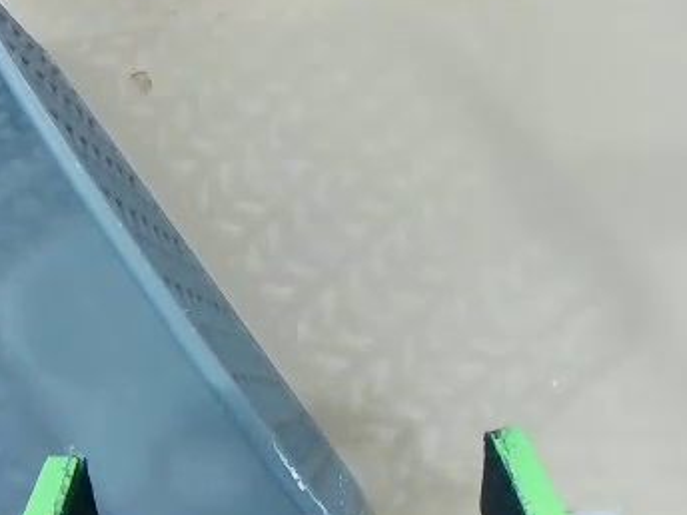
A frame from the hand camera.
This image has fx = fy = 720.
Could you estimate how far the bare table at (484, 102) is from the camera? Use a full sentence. Looking through the camera, the bare table at (484, 102) is about 29.7 cm away.
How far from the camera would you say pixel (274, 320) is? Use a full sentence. From the viewpoint of this photo, pixel (274, 320) is 29.2 cm away.
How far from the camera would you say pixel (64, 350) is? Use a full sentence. The distance between the lens and pixel (64, 350) is 29.4 cm.
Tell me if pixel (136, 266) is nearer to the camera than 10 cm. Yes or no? No.
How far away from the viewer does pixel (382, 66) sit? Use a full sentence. The distance from the camera to pixel (382, 66) comes out to 30.5 cm.
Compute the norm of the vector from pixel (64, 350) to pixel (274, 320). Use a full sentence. Going straight from pixel (64, 350) to pixel (274, 320) covers 9.3 cm.
